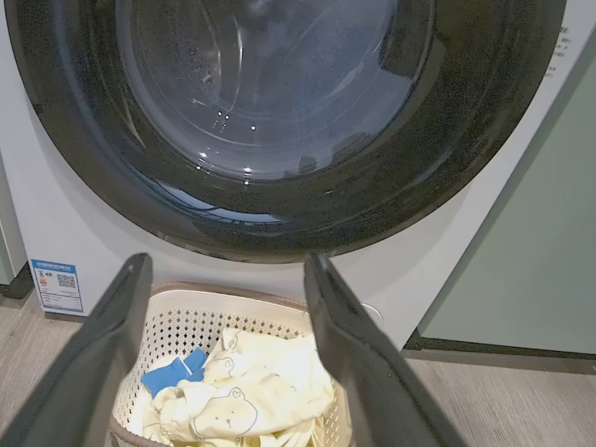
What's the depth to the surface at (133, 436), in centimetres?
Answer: 37.7
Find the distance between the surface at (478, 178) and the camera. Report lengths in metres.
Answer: 0.489
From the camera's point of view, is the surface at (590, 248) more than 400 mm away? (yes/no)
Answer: Yes.
